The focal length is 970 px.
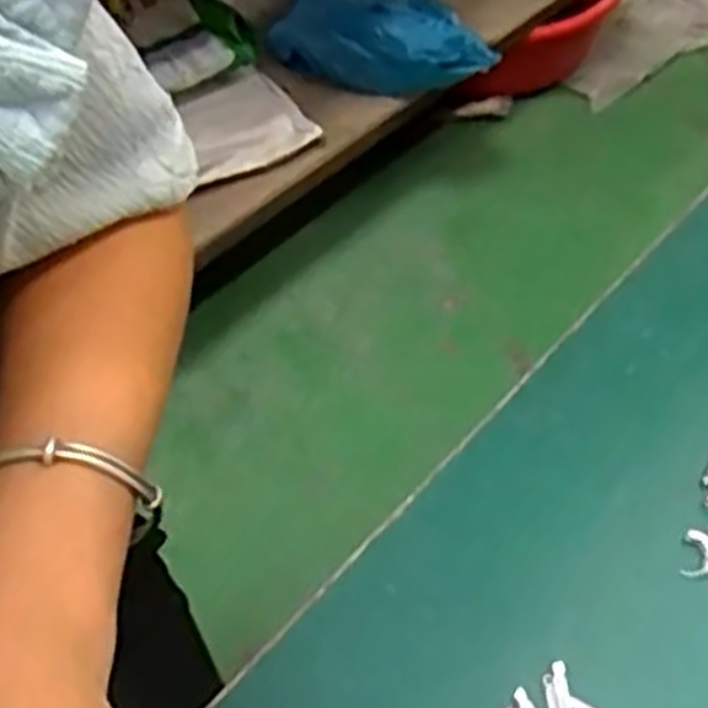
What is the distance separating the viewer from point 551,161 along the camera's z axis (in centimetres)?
150.7

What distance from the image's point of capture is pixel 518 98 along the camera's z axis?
1.542 meters

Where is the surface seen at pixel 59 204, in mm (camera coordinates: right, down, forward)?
(-102, -52, 336)

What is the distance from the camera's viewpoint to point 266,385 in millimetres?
1223

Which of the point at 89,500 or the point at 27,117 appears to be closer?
the point at 27,117

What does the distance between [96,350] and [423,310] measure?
3.181 feet

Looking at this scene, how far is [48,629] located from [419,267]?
110.8 cm

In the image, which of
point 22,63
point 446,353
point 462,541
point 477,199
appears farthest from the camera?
point 477,199

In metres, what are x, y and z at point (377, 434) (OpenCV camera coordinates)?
(0.027, 0.091, 1.098)

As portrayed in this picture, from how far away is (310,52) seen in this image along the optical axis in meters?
1.235

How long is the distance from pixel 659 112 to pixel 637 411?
4.087 feet

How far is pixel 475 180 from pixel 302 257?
0.962 feet

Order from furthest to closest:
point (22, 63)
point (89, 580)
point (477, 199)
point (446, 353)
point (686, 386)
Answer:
point (477, 199) > point (446, 353) > point (686, 386) > point (89, 580) > point (22, 63)

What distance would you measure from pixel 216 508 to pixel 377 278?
0.399m

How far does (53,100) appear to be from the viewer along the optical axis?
0.255 metres

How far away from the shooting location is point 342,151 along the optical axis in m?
1.262

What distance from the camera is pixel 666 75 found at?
149.5 cm

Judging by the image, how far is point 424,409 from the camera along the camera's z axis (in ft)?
3.683

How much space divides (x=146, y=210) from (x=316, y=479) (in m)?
0.759

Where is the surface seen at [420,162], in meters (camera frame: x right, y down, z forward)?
(0.104, -0.297, 1.493)

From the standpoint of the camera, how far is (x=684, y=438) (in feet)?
1.134

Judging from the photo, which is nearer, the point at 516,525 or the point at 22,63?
the point at 22,63

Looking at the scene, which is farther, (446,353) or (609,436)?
(446,353)
